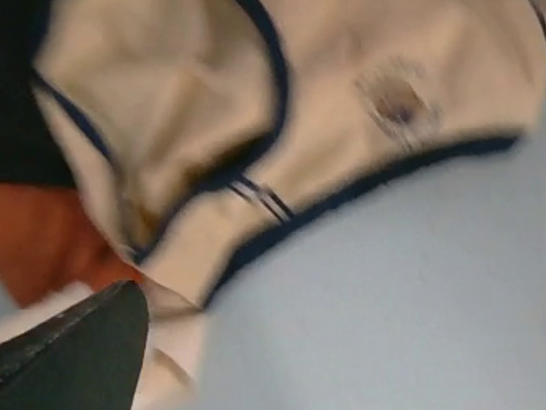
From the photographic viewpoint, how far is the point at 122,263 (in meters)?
0.340

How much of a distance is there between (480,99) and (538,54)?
2.9 centimetres

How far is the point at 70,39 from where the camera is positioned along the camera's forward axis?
31.1 cm

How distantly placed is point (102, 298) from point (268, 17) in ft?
0.636

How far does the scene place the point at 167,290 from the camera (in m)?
0.332

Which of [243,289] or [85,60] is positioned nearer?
[85,60]

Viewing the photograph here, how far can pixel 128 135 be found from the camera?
0.317 m

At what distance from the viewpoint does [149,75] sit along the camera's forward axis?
309 mm

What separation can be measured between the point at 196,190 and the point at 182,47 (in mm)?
63

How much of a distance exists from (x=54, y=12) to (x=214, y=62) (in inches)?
2.92

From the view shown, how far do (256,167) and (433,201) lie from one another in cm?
9.5

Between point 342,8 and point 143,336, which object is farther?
point 342,8

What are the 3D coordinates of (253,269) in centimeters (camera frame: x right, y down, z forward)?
(-0.9, 3.3, 36.1)

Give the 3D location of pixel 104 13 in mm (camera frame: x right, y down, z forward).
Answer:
(-72, -83, 311)

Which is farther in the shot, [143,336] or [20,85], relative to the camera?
[20,85]

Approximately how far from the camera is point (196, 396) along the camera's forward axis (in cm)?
37.2

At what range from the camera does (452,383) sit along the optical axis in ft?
1.153

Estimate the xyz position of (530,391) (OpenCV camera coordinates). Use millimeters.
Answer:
(133, 96, 346)

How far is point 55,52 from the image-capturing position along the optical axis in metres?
0.312

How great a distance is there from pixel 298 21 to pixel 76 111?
104 millimetres

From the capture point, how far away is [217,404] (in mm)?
371

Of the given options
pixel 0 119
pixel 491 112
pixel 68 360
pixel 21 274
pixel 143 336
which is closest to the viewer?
pixel 68 360

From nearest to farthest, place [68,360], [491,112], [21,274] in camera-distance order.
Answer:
[68,360] < [491,112] < [21,274]
